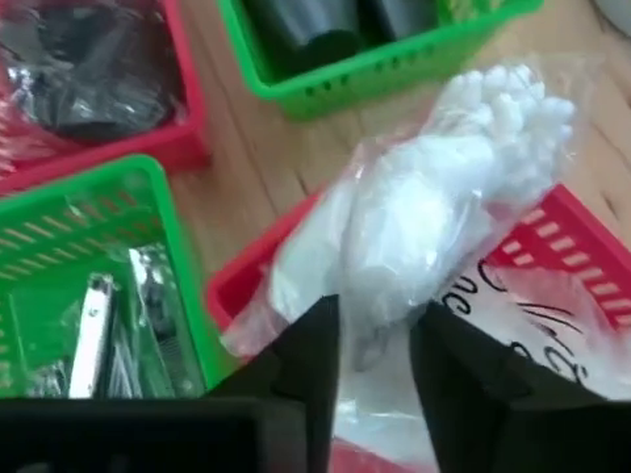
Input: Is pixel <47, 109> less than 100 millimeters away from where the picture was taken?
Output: No
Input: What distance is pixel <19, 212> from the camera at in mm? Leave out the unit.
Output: 151
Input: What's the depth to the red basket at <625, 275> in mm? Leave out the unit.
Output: 130
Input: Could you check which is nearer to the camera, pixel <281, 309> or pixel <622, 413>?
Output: pixel <622, 413>
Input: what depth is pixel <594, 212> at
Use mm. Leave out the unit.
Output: 191
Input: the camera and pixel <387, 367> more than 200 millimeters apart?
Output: No
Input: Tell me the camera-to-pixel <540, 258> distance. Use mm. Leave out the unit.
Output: 158
